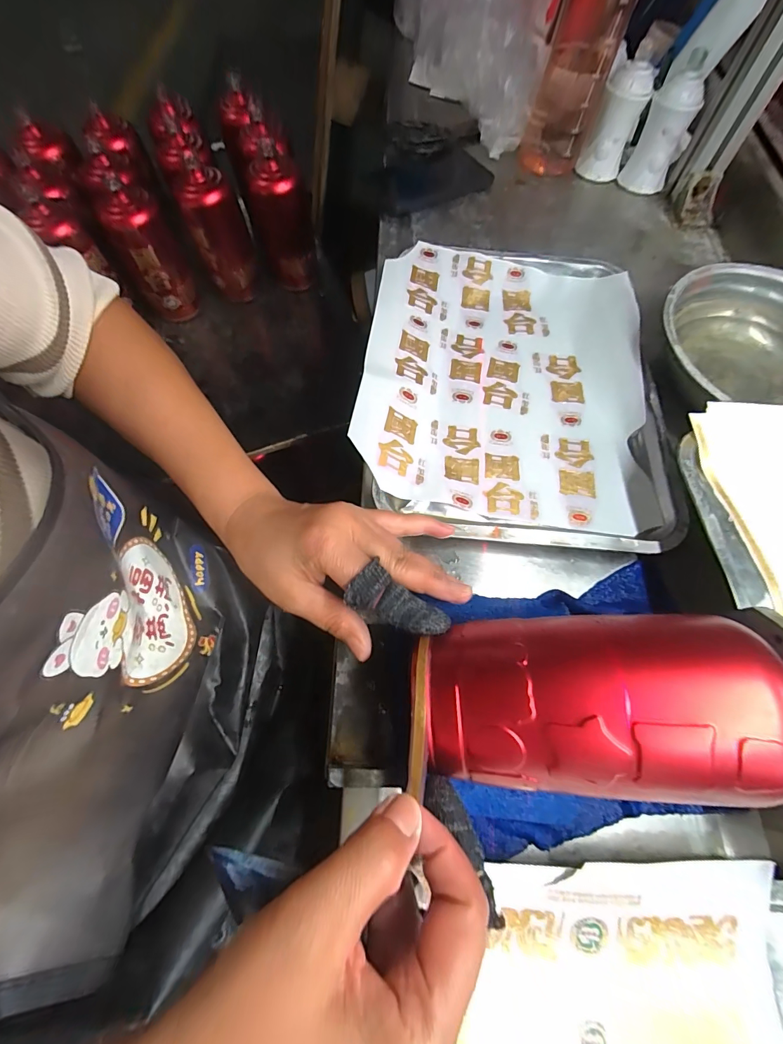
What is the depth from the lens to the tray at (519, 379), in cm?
37.4
